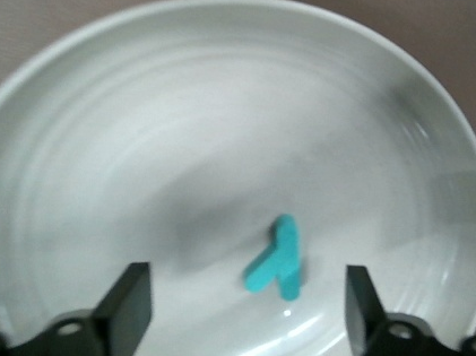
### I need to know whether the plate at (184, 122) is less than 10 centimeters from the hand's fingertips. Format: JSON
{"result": true}

